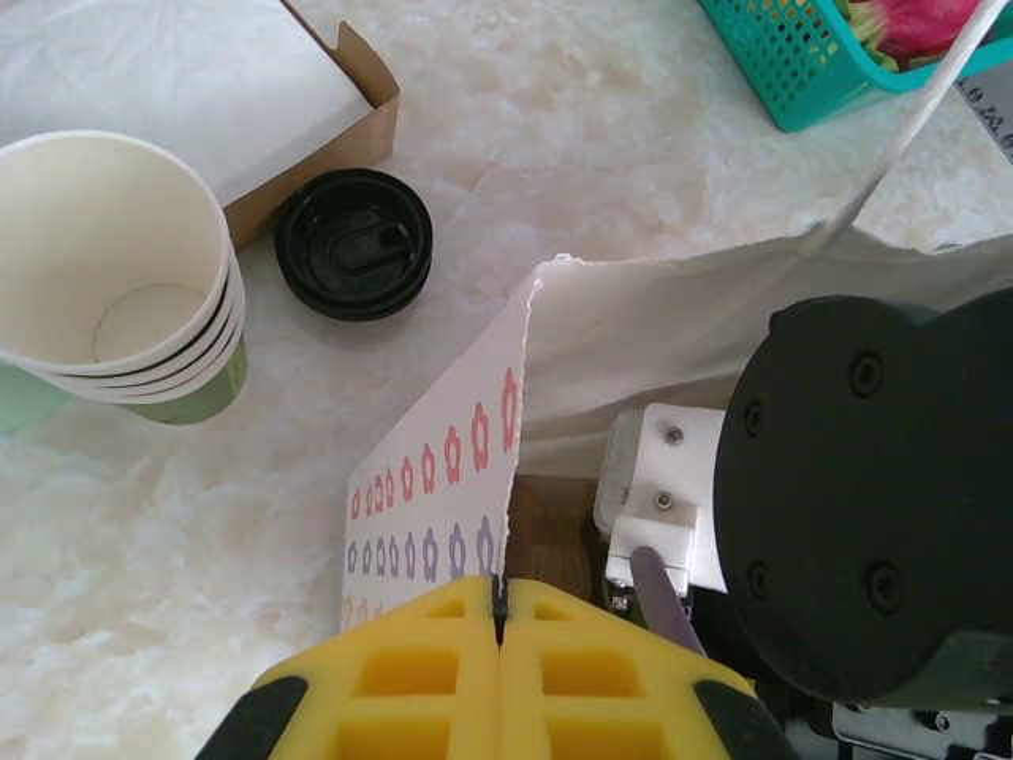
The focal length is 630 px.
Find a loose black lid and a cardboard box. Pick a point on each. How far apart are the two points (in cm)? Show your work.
Loose black lid: pixel (352, 241), depth ≈ 37.5 cm
Cardboard box: pixel (341, 111), depth ≈ 38.5 cm
Difference across the image ≈ 8.4 cm
Depth difference = 38.5 - 37.5 = 1.0 cm
Straight-line distance = sqrt(difference across the image^2 + depth difference^2) = sqrt(8.4^2 + 1.0^2) = 8.5 cm
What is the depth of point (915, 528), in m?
0.07
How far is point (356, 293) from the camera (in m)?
0.36
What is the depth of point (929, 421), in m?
0.07
